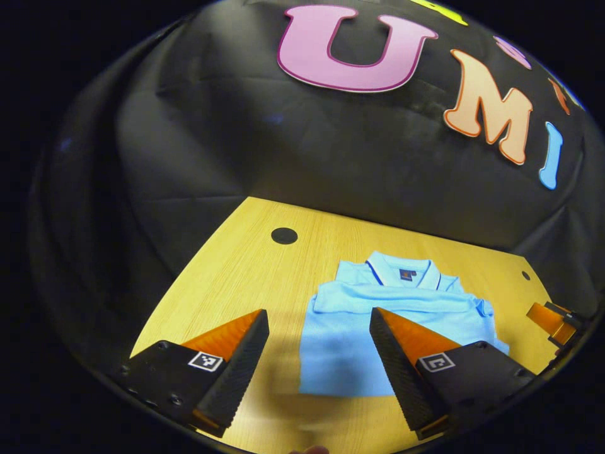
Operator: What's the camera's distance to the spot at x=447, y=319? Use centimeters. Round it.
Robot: It's roughly 24 centimetres from the lens.
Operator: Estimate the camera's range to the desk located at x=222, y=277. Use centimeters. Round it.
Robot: Looks like 28 centimetres.
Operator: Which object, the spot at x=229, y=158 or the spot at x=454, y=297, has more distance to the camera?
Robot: That's the spot at x=229, y=158.
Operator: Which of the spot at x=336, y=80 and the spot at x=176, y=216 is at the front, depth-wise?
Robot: It's the spot at x=336, y=80.
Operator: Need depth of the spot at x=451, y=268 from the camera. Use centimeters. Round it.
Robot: I'd say 35 centimetres.
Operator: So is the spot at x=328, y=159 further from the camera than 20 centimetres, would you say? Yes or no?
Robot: Yes
